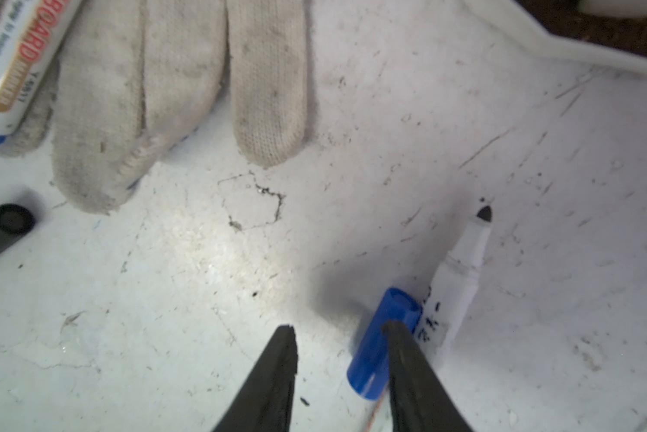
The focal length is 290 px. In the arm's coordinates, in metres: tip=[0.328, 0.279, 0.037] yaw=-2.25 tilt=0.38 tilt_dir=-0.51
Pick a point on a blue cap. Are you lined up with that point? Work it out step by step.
Blue cap: pixel (372, 348)
Where the gripper would land: (337, 310)
Offset right in the picture: about 0.013 m
Offset up in the picture: about -0.008 m
Picture right, in the arm's axes = (cos(yaw), sin(yaw)) = (cos(-2.25), sin(-2.25)) = (-0.628, -0.778)
Picture up, in the arm's axes = (-sin(yaw), cos(yaw)) = (0.778, -0.628)
Move = offset right * picture right + offset up * picture up = 0.013 * (-0.628, -0.778) + (-0.008) * (0.778, -0.628) = (-0.014, -0.005) m
Target = tip + move = (0.328, 0.279) + (-0.014, -0.005) = (0.314, 0.274) m
Length of the move = sqrt((-0.014)^2 + (-0.005)^2) = 0.015 m
Lined up (within 0.02 m)? 0.015 < 0.02, so yes
